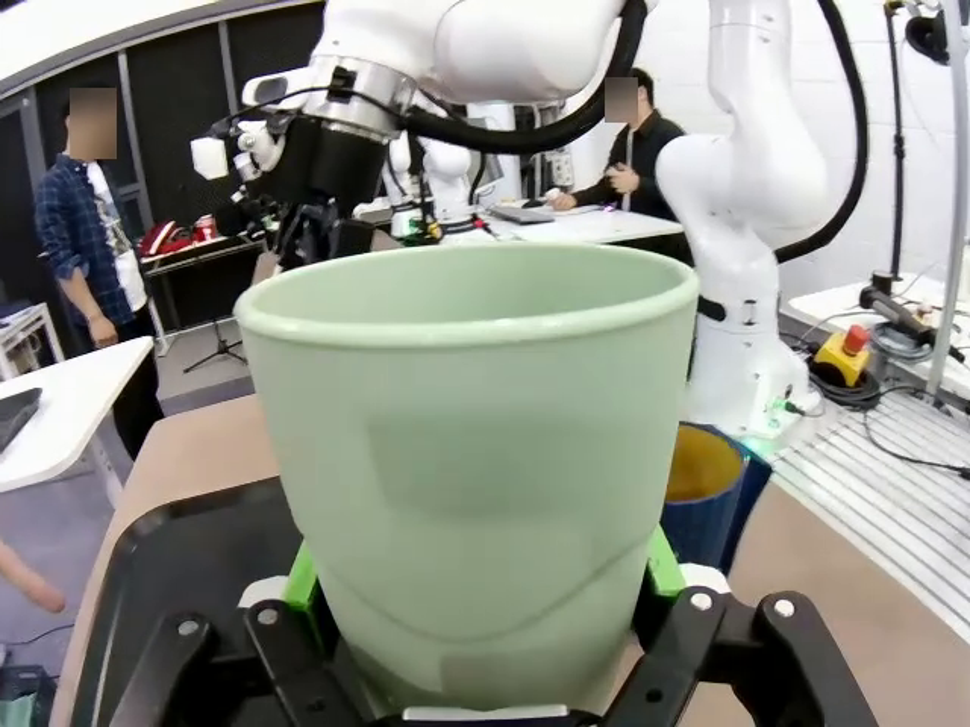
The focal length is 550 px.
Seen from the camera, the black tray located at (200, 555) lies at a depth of 0.409 meters.
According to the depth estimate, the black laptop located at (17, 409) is 0.730 meters from the camera.
